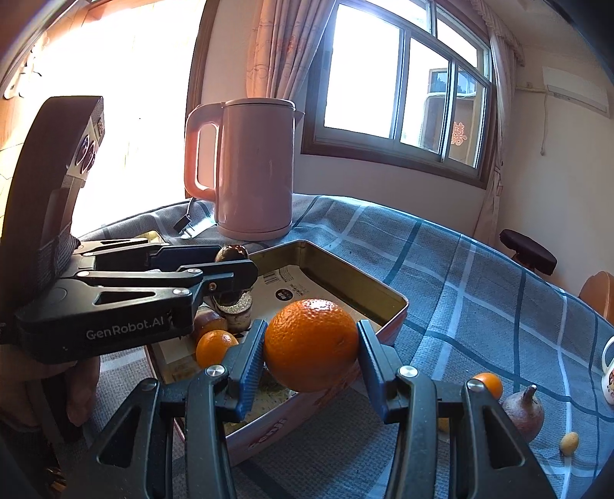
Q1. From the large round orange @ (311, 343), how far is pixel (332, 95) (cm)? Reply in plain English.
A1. distance from the large round orange @ (311, 343) to pixel (332, 95) is roughly 130.0cm

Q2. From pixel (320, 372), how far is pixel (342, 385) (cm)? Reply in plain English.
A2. distance from pixel (320, 372) to pixel (342, 385) is roughly 8.0cm

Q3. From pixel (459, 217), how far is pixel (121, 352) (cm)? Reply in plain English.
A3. distance from pixel (459, 217) to pixel (121, 352) is roughly 221.9cm

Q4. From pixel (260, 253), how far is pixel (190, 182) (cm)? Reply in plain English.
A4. distance from pixel (260, 253) to pixel (190, 182) is roughly 21.2cm

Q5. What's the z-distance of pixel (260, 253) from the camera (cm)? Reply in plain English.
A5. Pixel (260, 253) lies at roughly 24.1cm from the camera.

